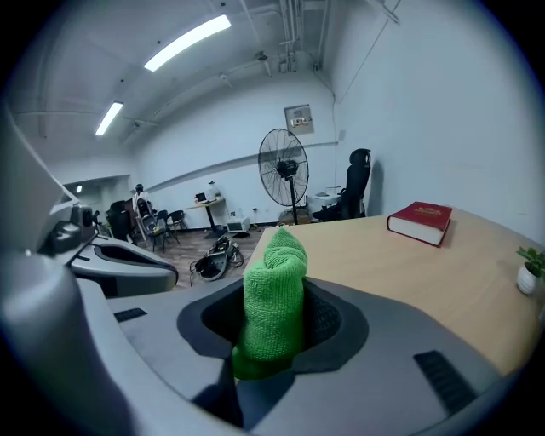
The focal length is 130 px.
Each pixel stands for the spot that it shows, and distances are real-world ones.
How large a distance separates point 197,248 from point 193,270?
74.0 centimetres

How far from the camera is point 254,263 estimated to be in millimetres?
313

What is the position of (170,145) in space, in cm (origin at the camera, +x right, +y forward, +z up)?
(-251.8, 244.5, 163.0)

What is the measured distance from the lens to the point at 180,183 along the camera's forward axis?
2770 mm

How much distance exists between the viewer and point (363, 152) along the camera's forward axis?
1.05 metres

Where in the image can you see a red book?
(421,221)

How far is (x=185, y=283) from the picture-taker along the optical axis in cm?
125.5

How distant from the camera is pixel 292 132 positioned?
2.06 m

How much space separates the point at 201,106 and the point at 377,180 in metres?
3.45

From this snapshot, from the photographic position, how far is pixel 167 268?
0.10 meters

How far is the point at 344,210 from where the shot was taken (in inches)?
50.62

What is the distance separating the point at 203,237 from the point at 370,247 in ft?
9.81

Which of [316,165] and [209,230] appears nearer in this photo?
[316,165]

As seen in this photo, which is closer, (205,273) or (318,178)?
(205,273)

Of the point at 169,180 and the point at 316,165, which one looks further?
the point at 169,180

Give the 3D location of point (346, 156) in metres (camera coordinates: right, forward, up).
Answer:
(1.192, 1.895, 0.929)

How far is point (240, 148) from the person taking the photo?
2288mm

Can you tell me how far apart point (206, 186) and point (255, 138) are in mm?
1497
